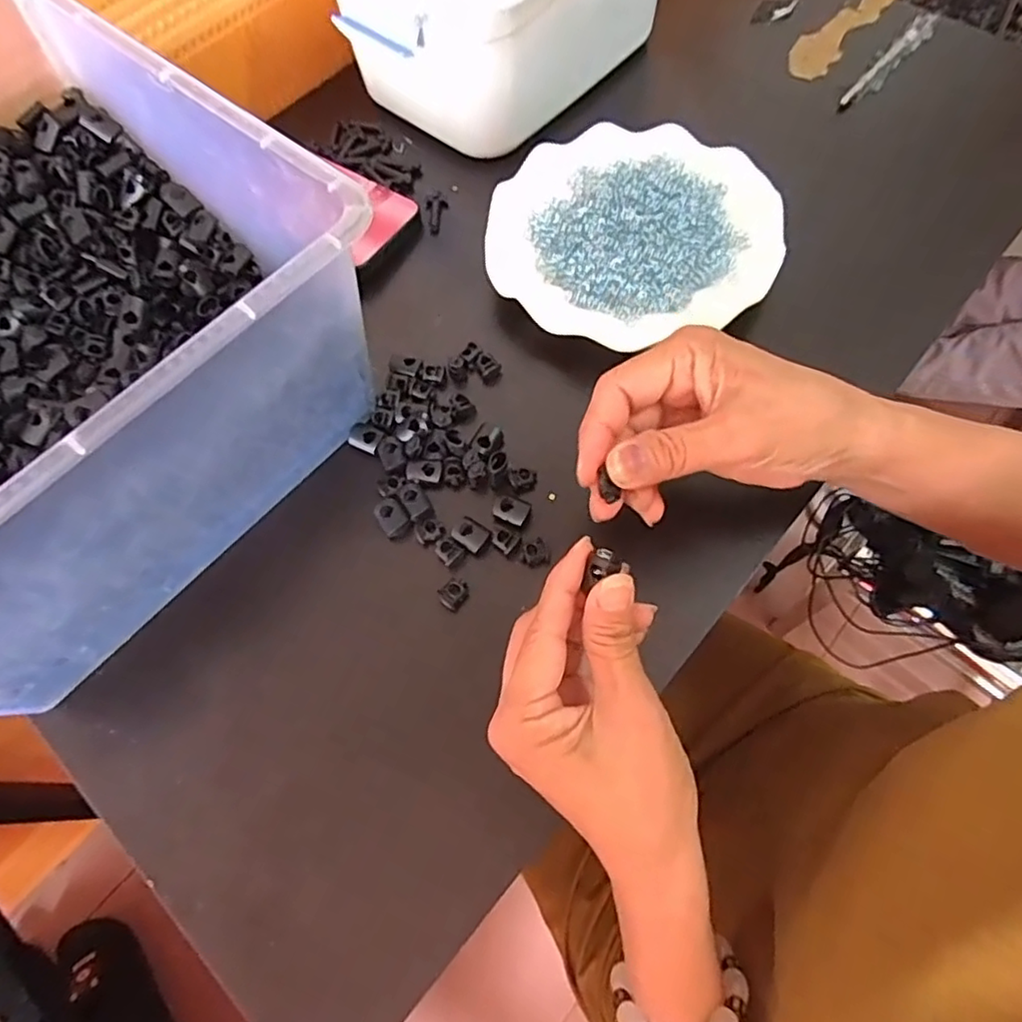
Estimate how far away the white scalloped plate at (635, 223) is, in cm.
41.0
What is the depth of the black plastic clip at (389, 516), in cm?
35.4
